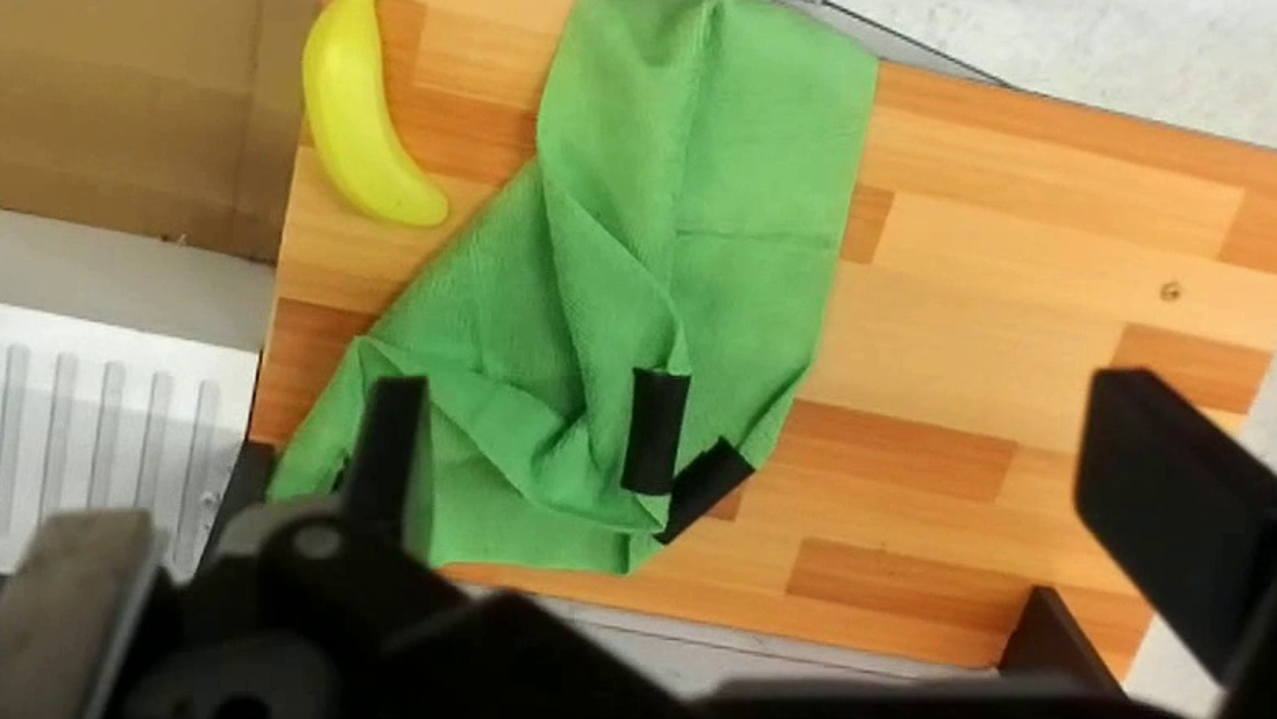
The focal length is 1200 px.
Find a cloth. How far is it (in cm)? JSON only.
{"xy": [709, 138], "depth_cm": 41.7}
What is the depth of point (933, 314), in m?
0.460
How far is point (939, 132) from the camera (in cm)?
43.8
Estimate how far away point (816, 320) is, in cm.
45.2
